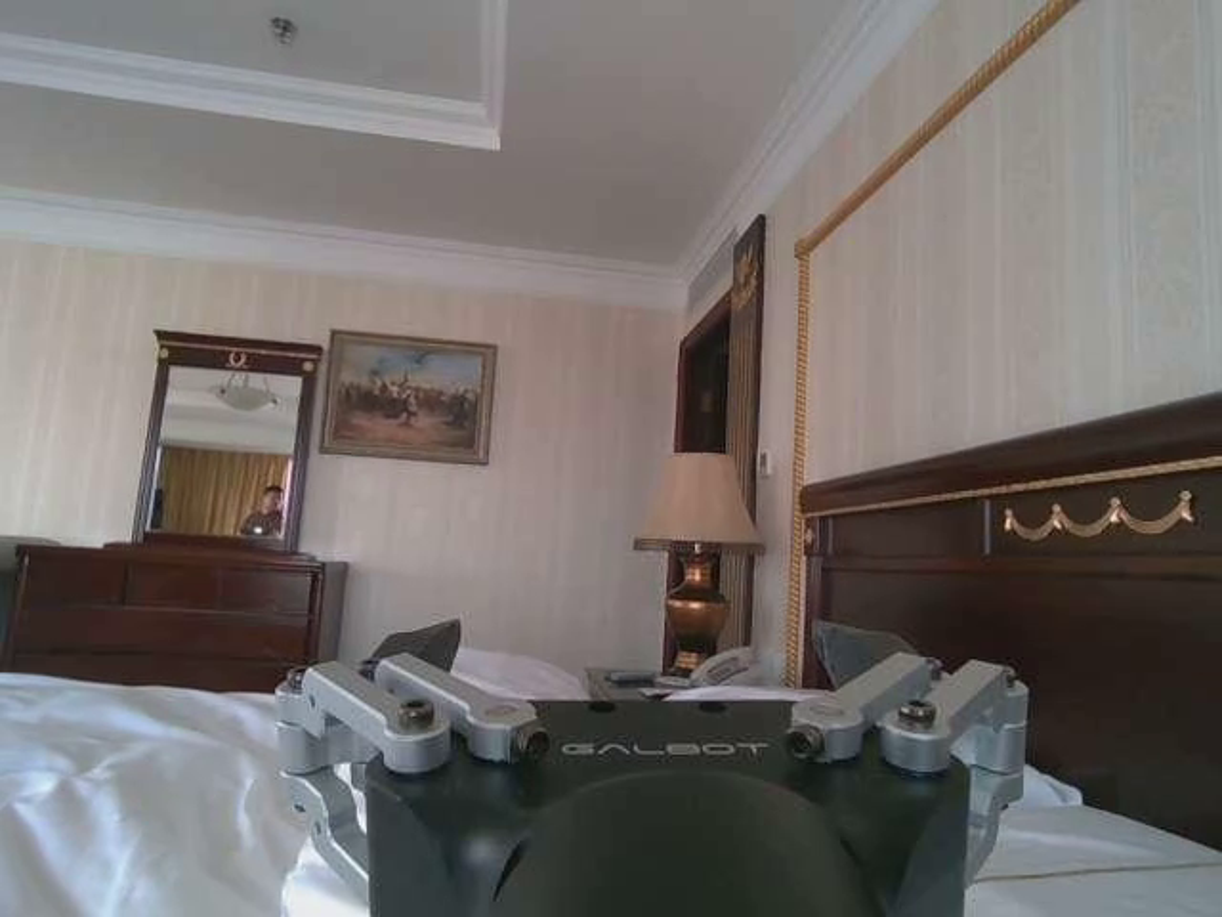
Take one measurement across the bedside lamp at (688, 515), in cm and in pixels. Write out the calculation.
Physical size: about 56.3 cm
Edges: (669, 457), (723, 623)
Size in pixels = sqrt((723 - 669)^2 + (623 - 457)^2) = 175 px
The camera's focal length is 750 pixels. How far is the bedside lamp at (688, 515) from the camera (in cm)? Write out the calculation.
Distance = focal length * physical size / size in pixels = 750 * 56.3 / 175 = 241.3 cm
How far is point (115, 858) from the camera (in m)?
0.73
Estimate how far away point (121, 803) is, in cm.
86.0
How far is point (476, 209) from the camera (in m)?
3.35
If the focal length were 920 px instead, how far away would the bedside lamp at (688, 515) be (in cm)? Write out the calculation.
Distance = focal length * physical size / size in pixels = 920 * 56.3 / 175 = 296.0 cm
